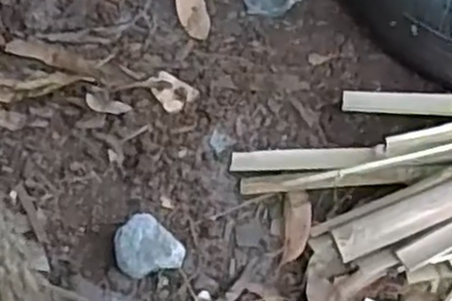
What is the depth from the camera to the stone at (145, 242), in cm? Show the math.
Edge pixels: (113, 249), (186, 249)
Actual size parallel to the image plane ~ 8.6 cm
Size in the image = 186 - 113 = 73 px
Focal length ~ 740 px
Depth = focal length * actual size / size in the image = 740 * 8.6 / 73 = 87.2 cm
